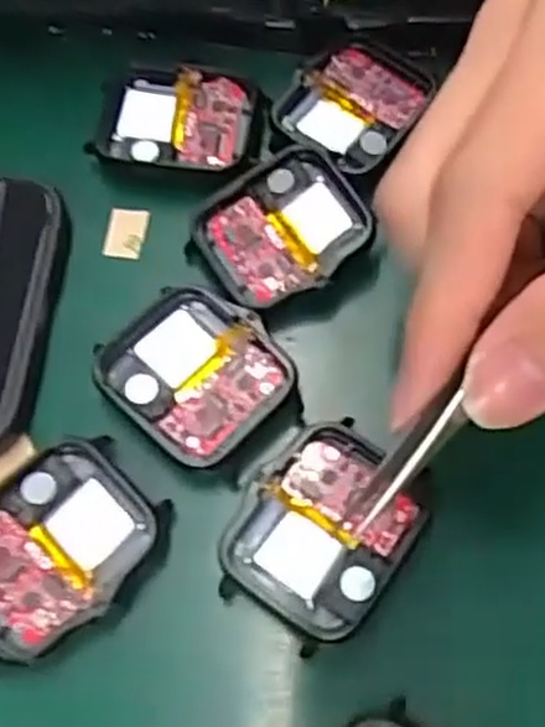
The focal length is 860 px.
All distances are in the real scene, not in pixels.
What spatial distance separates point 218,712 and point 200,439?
0.06 meters

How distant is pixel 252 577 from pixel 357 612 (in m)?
0.03

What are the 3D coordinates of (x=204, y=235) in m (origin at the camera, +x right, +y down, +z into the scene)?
(-0.018, -0.035, 0.234)

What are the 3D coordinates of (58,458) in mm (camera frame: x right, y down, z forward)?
(-49, 22, 212)

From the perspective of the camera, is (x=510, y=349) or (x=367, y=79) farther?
(x=367, y=79)

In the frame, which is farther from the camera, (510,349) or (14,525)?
(14,525)

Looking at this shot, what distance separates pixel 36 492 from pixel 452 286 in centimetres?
10.7

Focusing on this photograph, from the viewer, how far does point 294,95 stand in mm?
249

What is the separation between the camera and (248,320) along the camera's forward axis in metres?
0.22

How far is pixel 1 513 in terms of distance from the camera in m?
0.21

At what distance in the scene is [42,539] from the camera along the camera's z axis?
0.20m

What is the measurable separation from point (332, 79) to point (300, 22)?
0.02 metres

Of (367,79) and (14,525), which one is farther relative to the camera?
(367,79)

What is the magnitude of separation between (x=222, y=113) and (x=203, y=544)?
0.393 feet

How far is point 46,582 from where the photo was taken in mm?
201

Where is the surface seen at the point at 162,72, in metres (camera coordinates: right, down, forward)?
(-0.032, -0.086, 0.255)

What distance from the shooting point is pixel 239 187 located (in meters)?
0.23

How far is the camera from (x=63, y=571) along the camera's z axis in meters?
0.20

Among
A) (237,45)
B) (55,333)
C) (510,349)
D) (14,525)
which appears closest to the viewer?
(510,349)

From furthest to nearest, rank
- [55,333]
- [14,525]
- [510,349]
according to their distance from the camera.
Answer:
1. [55,333]
2. [14,525]
3. [510,349]

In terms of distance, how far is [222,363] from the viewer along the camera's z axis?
0.22m

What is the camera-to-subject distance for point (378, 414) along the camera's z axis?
0.877 ft

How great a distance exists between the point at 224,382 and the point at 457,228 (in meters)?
0.08
